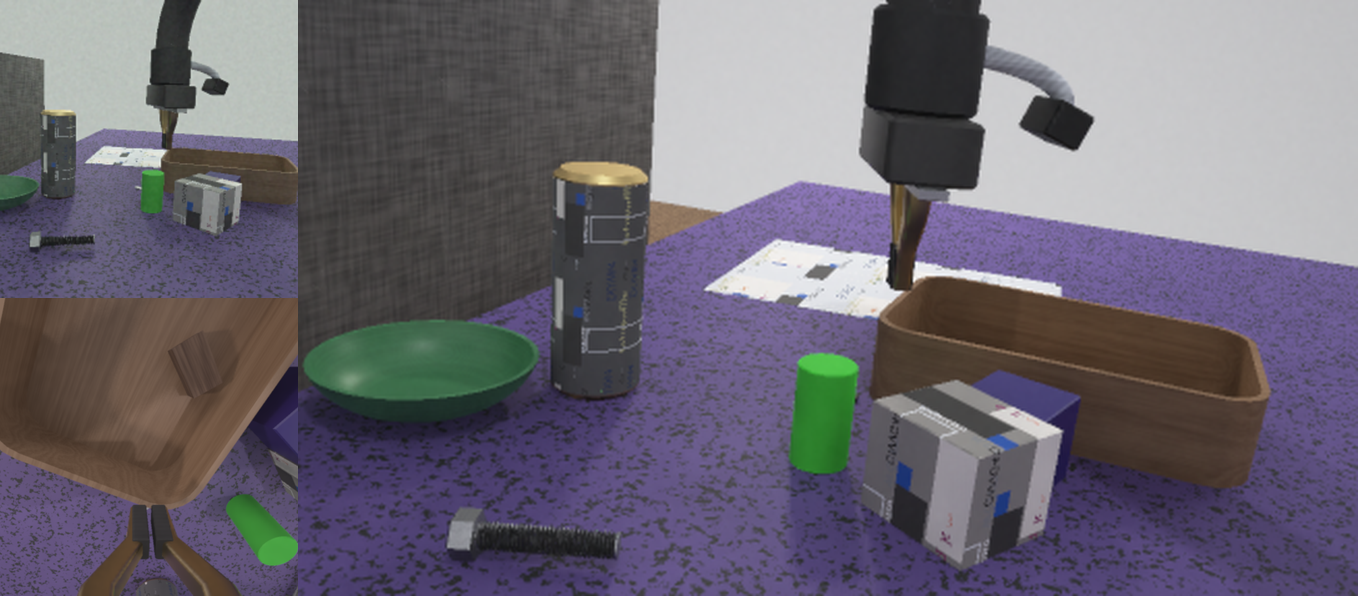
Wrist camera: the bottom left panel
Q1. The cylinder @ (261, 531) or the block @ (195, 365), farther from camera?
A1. the cylinder

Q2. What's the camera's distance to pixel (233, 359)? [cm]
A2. about 16 cm

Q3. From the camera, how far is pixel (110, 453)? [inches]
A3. about 7 in

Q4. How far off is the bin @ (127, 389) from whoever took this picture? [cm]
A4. about 16 cm

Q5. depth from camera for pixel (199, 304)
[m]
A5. about 0.14 m

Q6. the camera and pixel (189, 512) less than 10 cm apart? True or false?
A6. false

